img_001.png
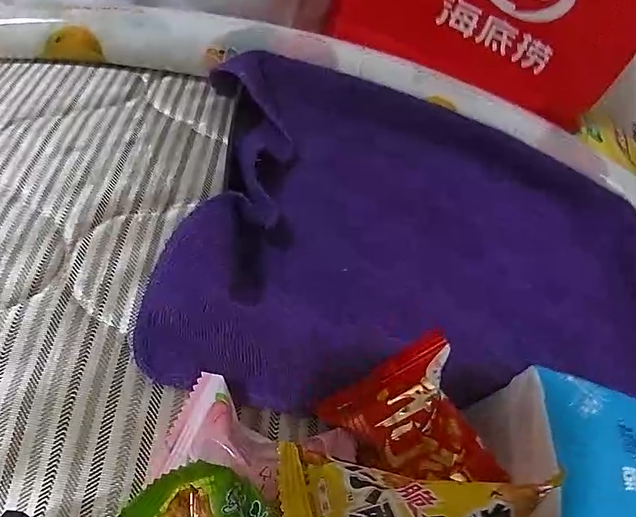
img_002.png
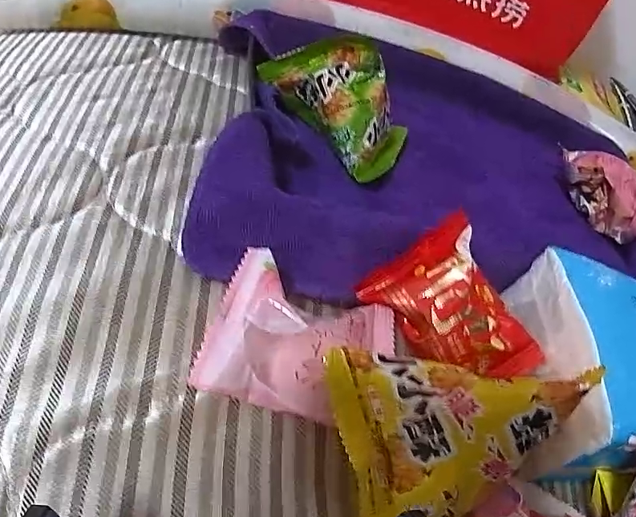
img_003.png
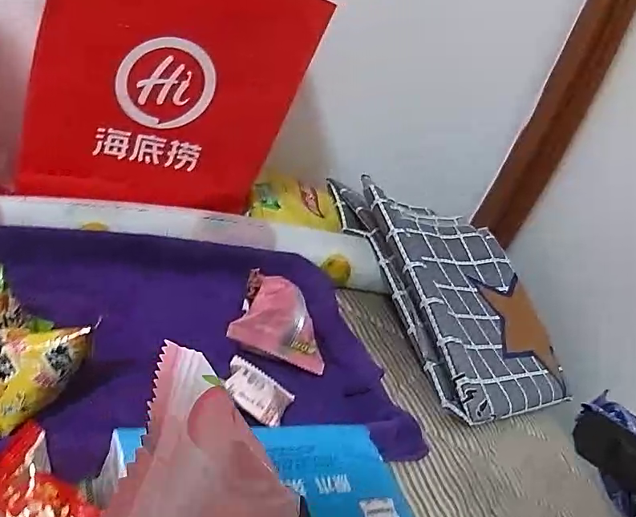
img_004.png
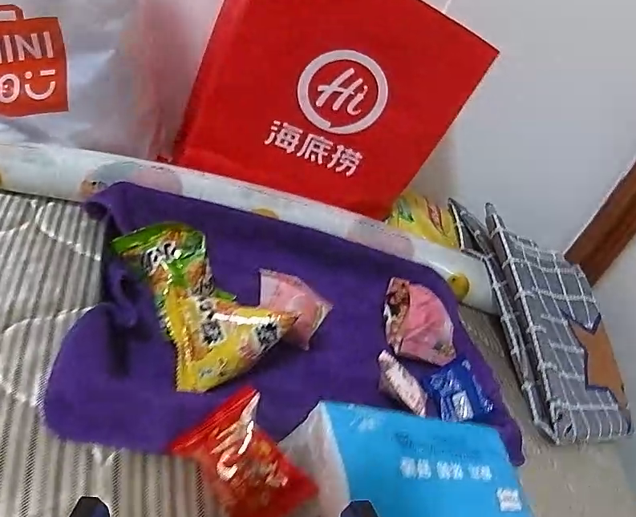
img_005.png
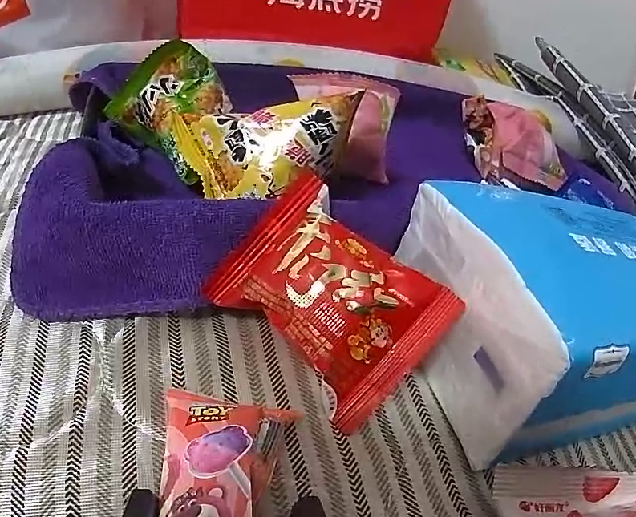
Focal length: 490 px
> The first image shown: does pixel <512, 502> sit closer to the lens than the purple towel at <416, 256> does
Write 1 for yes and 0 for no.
1
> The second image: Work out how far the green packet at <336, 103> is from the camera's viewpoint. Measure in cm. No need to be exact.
25 centimetres
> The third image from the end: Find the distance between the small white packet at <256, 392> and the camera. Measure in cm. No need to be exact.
31 centimetres
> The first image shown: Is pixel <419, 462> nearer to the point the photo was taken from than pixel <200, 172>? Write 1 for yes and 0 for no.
1
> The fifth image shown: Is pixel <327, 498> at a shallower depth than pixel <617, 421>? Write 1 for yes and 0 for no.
1
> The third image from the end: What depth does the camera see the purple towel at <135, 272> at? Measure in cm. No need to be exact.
40 centimetres
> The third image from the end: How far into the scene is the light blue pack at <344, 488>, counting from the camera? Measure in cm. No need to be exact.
24 centimetres
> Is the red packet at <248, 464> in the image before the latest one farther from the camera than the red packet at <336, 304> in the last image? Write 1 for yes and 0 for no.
1
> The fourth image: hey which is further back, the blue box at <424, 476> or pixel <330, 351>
Pixel <330, 351>
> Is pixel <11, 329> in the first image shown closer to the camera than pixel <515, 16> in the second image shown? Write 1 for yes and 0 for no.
1
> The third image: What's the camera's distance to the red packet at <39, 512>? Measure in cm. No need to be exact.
17 centimetres
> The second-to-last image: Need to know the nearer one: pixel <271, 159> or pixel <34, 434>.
Pixel <34, 434>
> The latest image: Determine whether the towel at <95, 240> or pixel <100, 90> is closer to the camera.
The towel at <95, 240>
